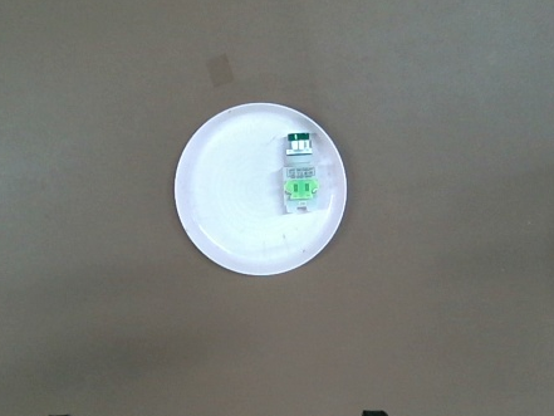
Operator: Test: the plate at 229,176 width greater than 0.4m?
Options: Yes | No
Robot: No
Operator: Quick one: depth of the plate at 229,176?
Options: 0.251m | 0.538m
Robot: 0.538m
